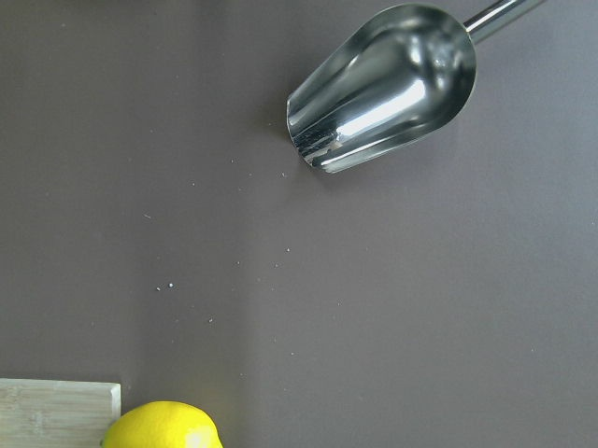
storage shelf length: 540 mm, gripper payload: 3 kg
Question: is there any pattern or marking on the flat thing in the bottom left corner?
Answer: yes, it has a light wood grain running across it.

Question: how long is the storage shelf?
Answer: the storage shelf is 540 mm long.

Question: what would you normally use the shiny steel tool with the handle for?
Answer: scooping dry goods or ice

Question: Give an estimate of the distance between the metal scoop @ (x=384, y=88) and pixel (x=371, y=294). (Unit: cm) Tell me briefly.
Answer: Roughly 16.7 cm.

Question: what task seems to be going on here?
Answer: no clear task, just items resting on a table

